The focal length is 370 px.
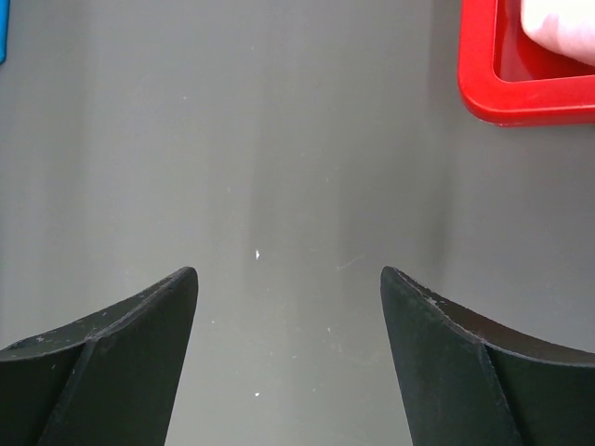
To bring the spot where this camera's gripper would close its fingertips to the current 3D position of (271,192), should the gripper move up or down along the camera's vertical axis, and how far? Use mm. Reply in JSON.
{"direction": "up", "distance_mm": 46}

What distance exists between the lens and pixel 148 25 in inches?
13.69

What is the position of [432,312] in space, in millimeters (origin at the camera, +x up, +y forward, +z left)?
(-23, 97, -36)

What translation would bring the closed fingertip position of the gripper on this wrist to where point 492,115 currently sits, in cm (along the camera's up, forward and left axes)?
(6.7, 0.3, -8.6)

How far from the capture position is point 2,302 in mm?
430

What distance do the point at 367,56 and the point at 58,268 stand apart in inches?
14.69

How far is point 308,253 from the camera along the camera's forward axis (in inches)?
10.42

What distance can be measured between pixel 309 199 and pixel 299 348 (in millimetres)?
109

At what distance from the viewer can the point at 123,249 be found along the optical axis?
346 mm

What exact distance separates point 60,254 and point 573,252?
44.7 centimetres

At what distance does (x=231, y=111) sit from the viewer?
30.0 cm

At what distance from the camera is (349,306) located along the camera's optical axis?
0.819 ft

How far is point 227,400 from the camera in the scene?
288mm

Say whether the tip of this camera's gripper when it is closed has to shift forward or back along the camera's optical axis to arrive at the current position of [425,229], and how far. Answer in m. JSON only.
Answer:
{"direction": "forward", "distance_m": 0.082}

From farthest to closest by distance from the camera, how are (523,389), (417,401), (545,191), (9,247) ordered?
1. (9,247)
2. (545,191)
3. (417,401)
4. (523,389)

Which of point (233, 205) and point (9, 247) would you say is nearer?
point (233, 205)

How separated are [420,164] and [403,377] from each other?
0.151 meters

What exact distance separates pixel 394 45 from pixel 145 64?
237 millimetres

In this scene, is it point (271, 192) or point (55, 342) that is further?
point (271, 192)

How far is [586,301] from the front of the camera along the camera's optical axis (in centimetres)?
19.4

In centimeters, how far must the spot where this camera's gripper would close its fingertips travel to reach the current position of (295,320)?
12.7

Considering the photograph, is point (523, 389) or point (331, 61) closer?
point (523, 389)

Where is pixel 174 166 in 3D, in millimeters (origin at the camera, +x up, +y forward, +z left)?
(53, 323, 110)

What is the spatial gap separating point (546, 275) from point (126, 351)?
0.702 feet

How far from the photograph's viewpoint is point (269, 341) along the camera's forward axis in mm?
275

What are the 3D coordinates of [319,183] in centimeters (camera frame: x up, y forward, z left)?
(3.1, 26.3, -1.6)

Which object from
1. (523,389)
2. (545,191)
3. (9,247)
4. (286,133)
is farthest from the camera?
(9,247)
